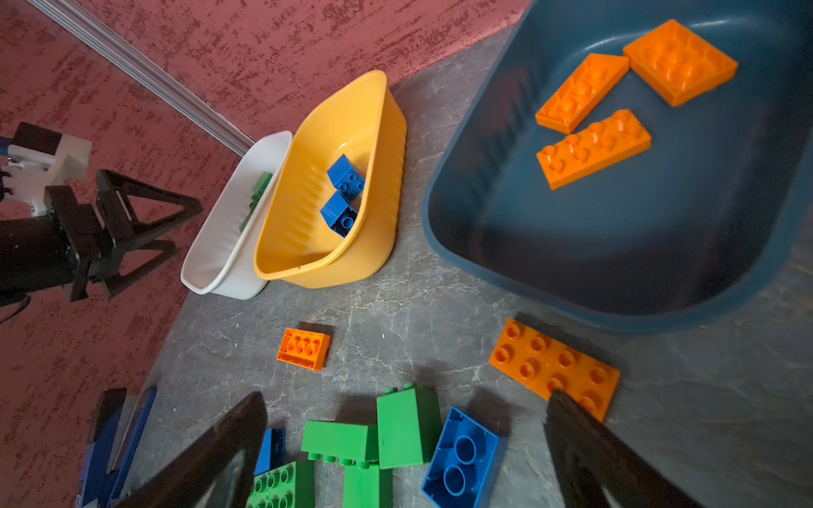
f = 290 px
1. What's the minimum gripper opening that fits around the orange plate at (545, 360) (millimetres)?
That'd be about 32 mm.
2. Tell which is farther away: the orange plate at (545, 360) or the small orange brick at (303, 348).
That's the small orange brick.
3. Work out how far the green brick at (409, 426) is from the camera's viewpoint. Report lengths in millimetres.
Somewhere near 178 mm.
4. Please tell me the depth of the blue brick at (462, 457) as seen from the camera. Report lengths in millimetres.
164 mm or so.
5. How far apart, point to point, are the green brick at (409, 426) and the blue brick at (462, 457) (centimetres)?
Around 3.4 cm, point to point.
